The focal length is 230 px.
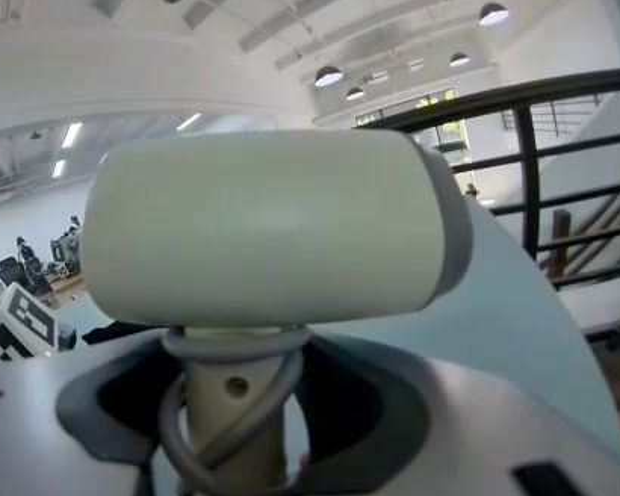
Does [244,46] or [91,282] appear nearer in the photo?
[91,282]

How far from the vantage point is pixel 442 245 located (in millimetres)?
73

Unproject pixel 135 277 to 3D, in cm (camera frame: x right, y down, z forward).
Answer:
(-4.9, 1.0, 5.4)

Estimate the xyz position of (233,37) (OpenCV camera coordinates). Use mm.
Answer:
(-1255, -4184, 3232)

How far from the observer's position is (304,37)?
3908mm

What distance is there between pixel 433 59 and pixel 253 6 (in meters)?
4.897

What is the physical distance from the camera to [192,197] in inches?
2.13

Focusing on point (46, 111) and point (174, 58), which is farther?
point (174, 58)

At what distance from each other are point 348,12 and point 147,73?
4.273 metres

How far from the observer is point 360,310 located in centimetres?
7.7

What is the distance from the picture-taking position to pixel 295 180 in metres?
0.062

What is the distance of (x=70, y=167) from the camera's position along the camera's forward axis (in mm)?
3494

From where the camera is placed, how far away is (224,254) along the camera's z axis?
0.057 m

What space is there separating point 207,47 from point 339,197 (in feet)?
16.043

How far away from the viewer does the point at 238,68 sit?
12.163 feet

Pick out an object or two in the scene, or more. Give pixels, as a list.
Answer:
- pale cord [212, 463]
- upright handle [229, 407]

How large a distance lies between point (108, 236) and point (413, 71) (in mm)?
7629

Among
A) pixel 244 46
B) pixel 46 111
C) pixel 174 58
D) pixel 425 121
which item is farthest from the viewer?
pixel 244 46
